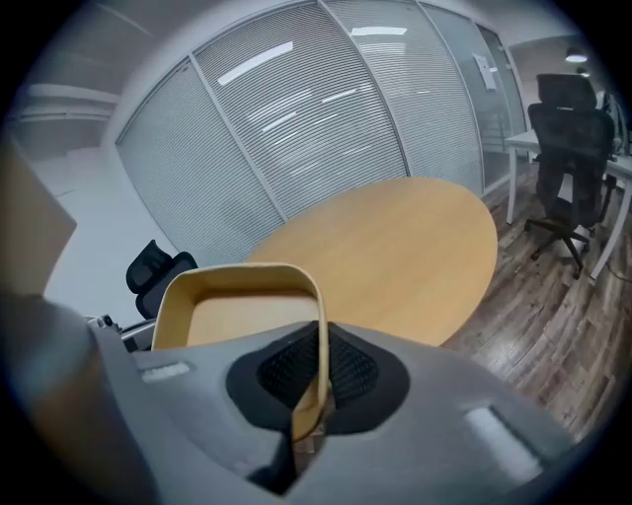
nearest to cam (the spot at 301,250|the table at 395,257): The table at 395,257.
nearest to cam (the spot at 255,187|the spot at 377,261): The spot at 377,261.
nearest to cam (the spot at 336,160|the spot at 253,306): The spot at 253,306.
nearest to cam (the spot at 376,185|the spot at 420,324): The spot at 420,324.
